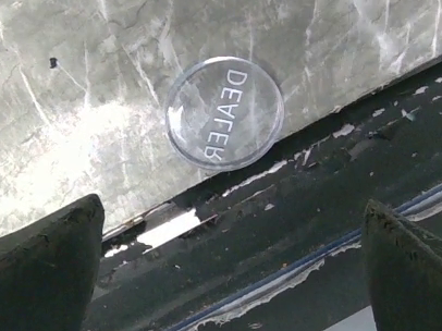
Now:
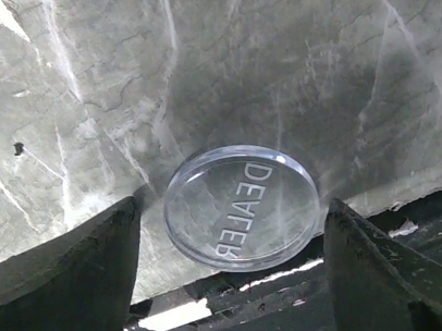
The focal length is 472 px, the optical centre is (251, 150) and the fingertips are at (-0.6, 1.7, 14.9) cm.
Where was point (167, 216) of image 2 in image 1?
[167, 122]
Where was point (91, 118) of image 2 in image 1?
[113, 34]
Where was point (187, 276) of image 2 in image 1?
[180, 184]
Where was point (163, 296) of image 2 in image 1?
[158, 209]
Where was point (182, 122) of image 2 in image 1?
[181, 38]
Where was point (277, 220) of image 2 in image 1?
[251, 122]
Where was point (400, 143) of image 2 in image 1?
[335, 54]
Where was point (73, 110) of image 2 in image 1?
[100, 28]
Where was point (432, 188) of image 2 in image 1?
[361, 93]
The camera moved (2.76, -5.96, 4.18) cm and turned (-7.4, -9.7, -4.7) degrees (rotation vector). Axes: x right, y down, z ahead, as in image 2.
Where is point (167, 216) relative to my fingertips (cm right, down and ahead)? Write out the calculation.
Same point in image 1: (167, 122)
Lens distortion: small
With the camera's turn undone = (167, 122) rotated by (7.4, 9.7, 4.7) degrees = (252, 57)
Parallax in y = 57 - 216 = -159 px
Pixels from centre = 57 - 150 = -93 px
Depth = (focal length · move down - pixels from centre · move ahead) / parallax = (472 · (-5.96) - (-93) · 4.18) / (-159) = (-2813.12 - (-388.74)) / (-159) = -2424.38 / (-159) = 15.2 cm
Right of the camera = (x - centre x) · depth / focal length = (167 - 251) · 15.2 / 472 = -2.7 cm
Down from the camera = (y - centre y) · depth / focal length = (216 - 150) · 15.2 / 472 = 2.1 cm
Offset = (right, down, depth) - fingertips = (-2.7, 2.1, 15.2) - (-0.6, 1.7, 14.9) = (-2.1, 0.4, 0.3) cm
Between the fingers? maybe
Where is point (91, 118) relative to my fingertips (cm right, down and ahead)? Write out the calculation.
Same point in image 1: (113, 34)
Lens distortion: small
With the camera's turn undone = (113, 34) rotated by (7.4, 9.7, 4.7) degrees = (205, -36)
Parallax in y = -36 - 118 = -154 px
Pixels from centre = -36 - 150 = -186 px
Depth = (focal length · move down - pixels from centre · move ahead) / parallax = (472 · (-5.96) - (-186) · 4.18) / (-154) = (-2813.12 - (-777.48)) / (-154) = -2035.64 / (-154) = 13.2 cm
Right of the camera = (x - centre x) · depth / focal length = (91 - 251) · 13.2 / 472 = -4.5 cm
Down from the camera = (y - centre y) · depth / focal length = (118 - 150) · 13.2 / 472 = -0.9 cm
Offset = (right, down, depth) - fingertips = (-4.5, -0.9, 13.2) - (-0.6, 1.7, 14.9) = (-3.9, -2.6, -1.7) cm
Between the fingers? no
